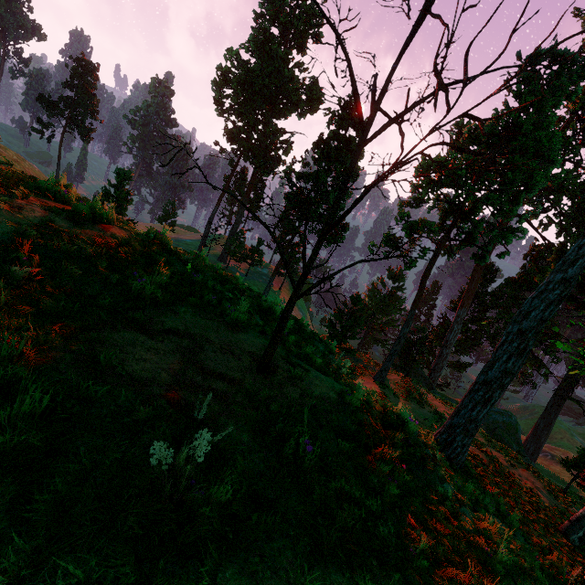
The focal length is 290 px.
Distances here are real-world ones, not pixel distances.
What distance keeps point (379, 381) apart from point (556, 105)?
871 inches

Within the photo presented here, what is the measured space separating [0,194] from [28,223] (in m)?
0.94

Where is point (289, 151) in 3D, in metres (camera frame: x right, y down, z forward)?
(-0.43, -19.09, 39.53)

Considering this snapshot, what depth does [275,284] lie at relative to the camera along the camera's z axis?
51750 millimetres

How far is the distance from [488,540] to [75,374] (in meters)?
6.52

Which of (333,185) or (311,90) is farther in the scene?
(311,90)

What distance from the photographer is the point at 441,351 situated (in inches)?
1550

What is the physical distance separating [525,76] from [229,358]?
25394mm

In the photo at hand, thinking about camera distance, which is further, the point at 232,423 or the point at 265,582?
the point at 232,423

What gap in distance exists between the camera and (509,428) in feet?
91.5

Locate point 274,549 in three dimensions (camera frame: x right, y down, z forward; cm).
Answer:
(-14, 203, 231)

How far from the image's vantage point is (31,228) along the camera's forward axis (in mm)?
4363

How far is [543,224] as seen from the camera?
43562 millimetres

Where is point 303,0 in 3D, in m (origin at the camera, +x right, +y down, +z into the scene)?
(1.43, -39.59, 39.66)

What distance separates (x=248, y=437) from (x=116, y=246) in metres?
3.95

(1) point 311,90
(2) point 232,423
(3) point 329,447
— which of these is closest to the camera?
(2) point 232,423

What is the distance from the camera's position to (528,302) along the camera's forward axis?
1029 centimetres

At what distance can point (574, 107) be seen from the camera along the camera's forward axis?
31203 mm

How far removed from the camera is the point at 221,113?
40.6 metres

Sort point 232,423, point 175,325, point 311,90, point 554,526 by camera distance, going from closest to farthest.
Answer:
point 232,423, point 175,325, point 554,526, point 311,90

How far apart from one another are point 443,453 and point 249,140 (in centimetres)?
4309

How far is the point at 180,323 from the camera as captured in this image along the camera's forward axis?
4625 millimetres

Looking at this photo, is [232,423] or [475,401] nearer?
[232,423]
